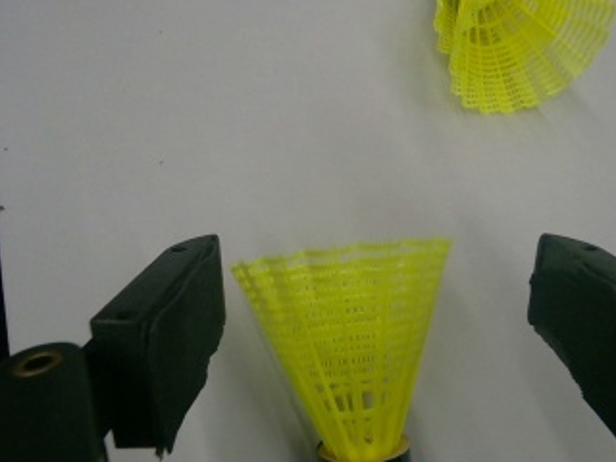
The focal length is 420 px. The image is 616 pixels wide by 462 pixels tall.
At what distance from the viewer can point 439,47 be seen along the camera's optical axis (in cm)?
19.3

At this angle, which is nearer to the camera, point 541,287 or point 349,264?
point 541,287

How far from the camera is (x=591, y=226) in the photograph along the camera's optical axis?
0.164 metres

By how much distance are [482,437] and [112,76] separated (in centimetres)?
20.3

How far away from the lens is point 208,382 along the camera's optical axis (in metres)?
0.137

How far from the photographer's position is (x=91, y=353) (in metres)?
0.065

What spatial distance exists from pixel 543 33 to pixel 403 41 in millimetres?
64

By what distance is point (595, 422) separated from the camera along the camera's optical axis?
133 mm

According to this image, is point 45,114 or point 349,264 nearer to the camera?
point 349,264

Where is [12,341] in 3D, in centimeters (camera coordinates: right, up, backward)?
(-9.4, -3.6, -14.0)

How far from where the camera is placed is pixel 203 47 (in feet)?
0.641

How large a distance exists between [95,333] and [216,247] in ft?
0.105

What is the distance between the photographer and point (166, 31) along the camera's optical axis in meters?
0.198

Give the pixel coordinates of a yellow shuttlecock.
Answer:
(357,337)

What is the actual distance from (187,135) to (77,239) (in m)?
0.057

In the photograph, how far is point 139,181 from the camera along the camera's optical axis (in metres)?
0.166

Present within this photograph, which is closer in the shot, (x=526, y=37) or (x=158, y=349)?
(x=158, y=349)

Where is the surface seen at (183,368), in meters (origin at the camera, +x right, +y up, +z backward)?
(-0.022, -0.024, -0.075)
